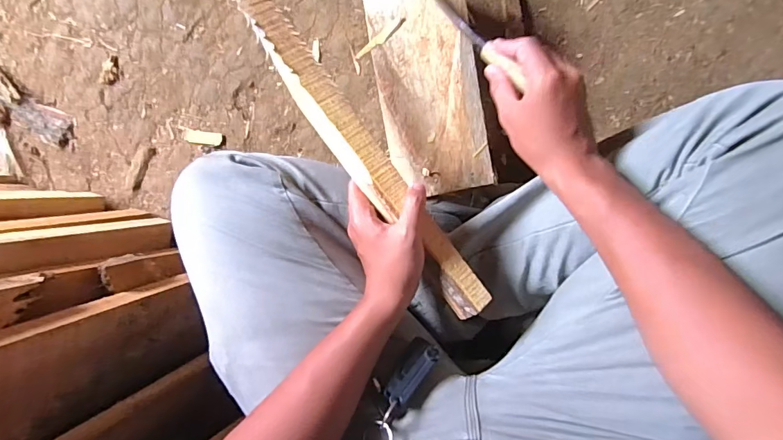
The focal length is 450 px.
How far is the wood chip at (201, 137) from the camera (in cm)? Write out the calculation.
Endpoints: (183, 135), (224, 141)
True size ≈ 6.8 cm
Size in the image = √((224 − 183)² + (141 − 135)²) = 41 px
Distance from the camera = focal length × true size ÷ size in the image = 450 × 6.8 ÷ 41 = 74.6 cm
